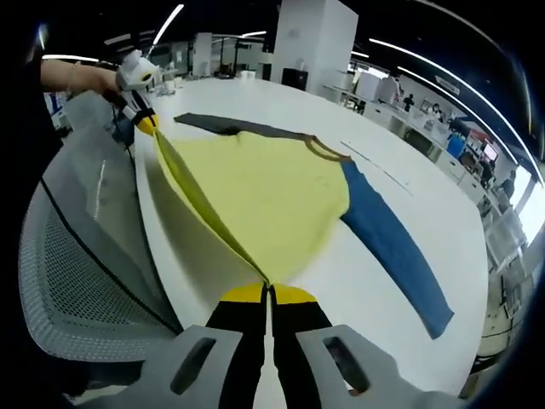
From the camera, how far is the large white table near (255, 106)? Its depth is about 68.3 cm.
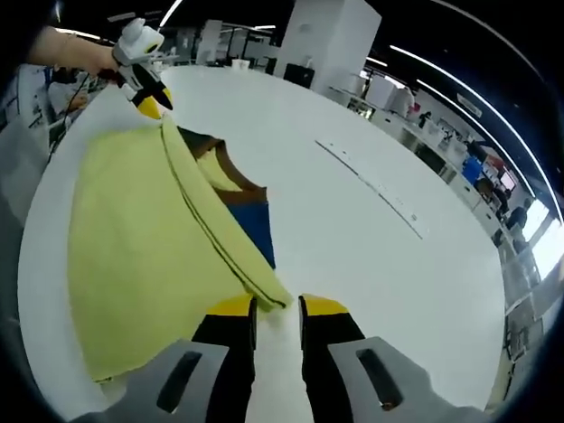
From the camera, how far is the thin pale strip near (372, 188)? Its depth is about 31.8 cm.
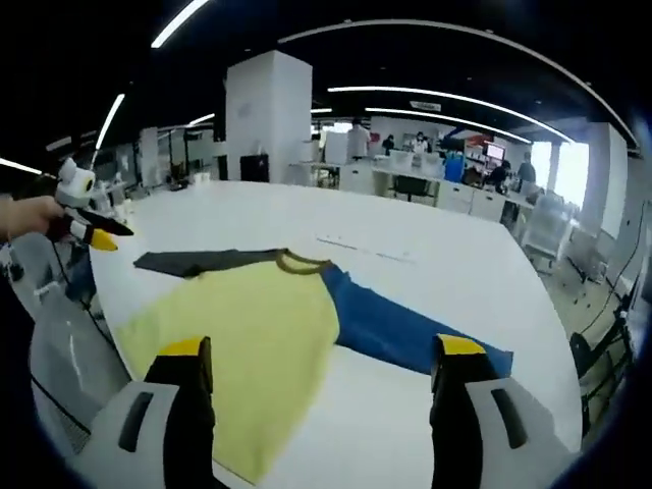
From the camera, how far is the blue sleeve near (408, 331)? Its depth is about 31.6 cm.
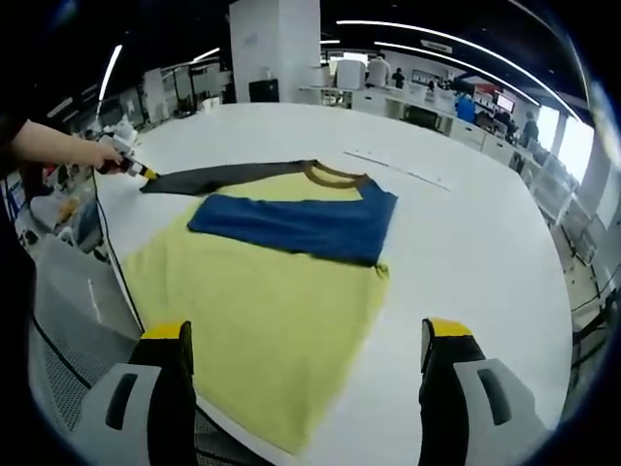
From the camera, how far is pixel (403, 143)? Its depth is about 59.7 cm.
